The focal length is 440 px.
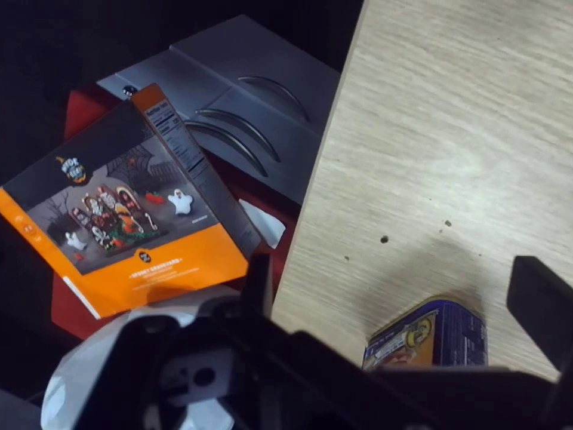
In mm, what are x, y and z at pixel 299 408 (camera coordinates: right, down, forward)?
(3, 39, 87)

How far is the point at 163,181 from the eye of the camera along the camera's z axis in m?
0.51

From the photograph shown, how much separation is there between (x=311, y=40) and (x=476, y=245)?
0.82 metres

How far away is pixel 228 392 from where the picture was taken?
0.379 feet

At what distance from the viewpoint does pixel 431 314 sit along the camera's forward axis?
0.963 ft

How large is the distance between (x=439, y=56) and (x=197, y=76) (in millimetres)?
569

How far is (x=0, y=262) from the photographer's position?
5.860 feet

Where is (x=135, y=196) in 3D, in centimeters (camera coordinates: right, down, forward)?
(-18.2, -2.3, 54.2)

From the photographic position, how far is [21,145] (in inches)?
56.76

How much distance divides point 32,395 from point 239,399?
2.53m

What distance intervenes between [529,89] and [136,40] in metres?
1.09

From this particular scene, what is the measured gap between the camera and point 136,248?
23.69 inches

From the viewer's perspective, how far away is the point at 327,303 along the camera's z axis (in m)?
0.34

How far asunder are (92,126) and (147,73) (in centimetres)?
19.8

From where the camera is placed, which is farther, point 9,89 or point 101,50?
point 9,89

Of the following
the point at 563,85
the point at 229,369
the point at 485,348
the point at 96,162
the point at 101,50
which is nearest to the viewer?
the point at 229,369

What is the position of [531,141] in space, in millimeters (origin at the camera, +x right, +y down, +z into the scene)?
(129, -39, 224)

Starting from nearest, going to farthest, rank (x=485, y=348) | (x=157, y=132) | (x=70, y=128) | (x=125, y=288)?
(x=485, y=348)
(x=157, y=132)
(x=70, y=128)
(x=125, y=288)

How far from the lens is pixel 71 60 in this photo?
121.0 cm

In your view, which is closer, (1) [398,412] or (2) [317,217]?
(1) [398,412]

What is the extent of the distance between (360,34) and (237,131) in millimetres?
443

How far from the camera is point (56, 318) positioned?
819 millimetres
